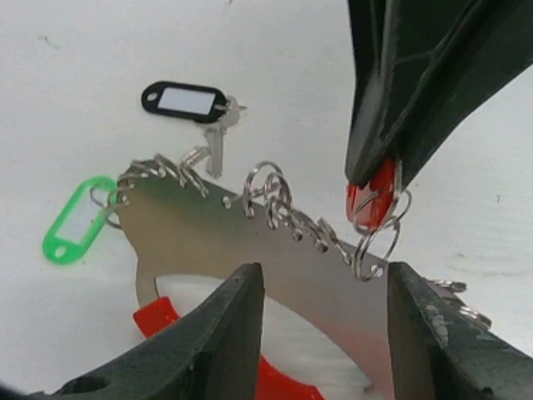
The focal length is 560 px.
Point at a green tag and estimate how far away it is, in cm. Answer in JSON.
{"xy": [81, 224], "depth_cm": 26.4}
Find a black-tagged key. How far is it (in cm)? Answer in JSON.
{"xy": [189, 100], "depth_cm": 30.2}
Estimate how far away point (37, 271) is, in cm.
25.1
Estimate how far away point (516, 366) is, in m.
0.080
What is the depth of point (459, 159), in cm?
29.1
